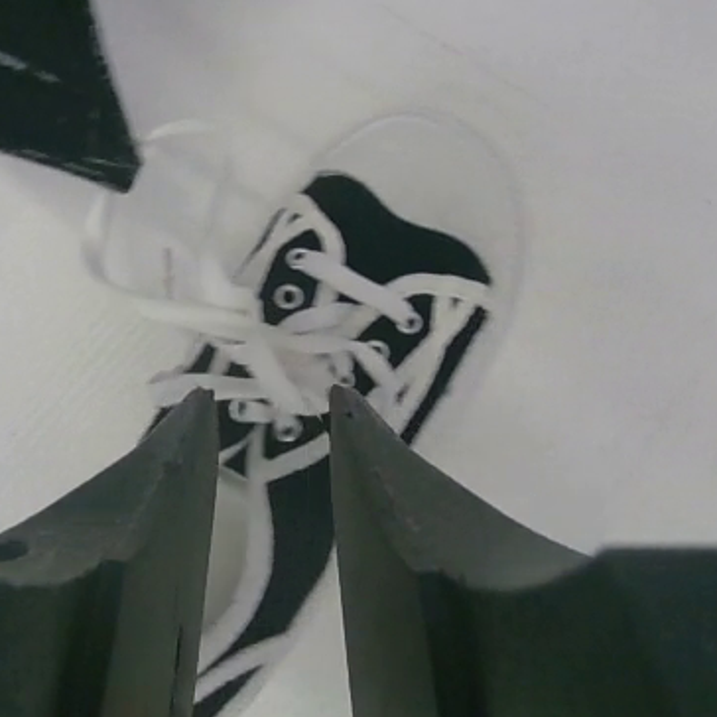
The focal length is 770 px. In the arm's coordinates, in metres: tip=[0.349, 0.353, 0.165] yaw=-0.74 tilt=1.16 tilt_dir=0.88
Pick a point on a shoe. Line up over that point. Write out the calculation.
Shoe: pixel (359, 292)
Spot straight below the gripper: (310, 452)
Offset right in the image ~ 0.016 m
Offset up in the image ~ 0.054 m
Image right, in the arm's axes = (cos(yaw), sin(yaw)) = (cos(-0.74), sin(-0.74)) = (0.738, -0.674)
Image up, in the arm's axes = (-sin(yaw), cos(yaw)) = (0.674, 0.738)
Move = offset right * image right + offset up * image up = 0.016 * (0.738, -0.674) + 0.054 * (0.674, 0.738) = (0.048, 0.029) m
Target = tip + move = (0.349, 0.353) + (0.048, 0.029) = (0.397, 0.382) m
Distance to move = sqrt(0.048**2 + 0.029**2) = 0.056 m
Lined up to begin with (within 0.02 m)? 0.056 >= 0.02, so no
